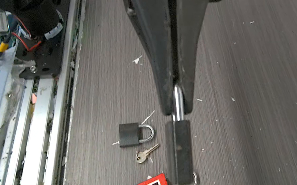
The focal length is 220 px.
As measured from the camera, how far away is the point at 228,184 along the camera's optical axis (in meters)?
0.293

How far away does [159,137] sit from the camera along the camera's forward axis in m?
0.333

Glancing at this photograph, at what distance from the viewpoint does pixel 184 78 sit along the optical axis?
0.353 feet

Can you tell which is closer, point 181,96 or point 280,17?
point 181,96

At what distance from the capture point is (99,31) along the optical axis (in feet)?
1.422

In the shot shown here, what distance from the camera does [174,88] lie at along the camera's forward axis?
4.37 inches

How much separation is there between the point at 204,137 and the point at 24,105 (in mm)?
279

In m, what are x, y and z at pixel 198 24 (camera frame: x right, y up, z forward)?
(0.024, 0.030, 0.102)

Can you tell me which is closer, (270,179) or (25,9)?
(270,179)

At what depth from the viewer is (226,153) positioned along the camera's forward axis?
1.028 ft

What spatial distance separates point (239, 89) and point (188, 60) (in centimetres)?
28.9

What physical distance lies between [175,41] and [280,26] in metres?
0.417

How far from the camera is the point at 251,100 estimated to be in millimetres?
349

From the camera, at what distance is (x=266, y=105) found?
343 mm

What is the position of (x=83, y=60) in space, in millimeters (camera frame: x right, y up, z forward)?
(-109, 51, 405)

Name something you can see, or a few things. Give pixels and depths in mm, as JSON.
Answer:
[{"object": "black padlock", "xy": [181, 150], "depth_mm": 99}]

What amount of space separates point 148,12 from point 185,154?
62 mm

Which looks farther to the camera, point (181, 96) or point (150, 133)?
point (150, 133)
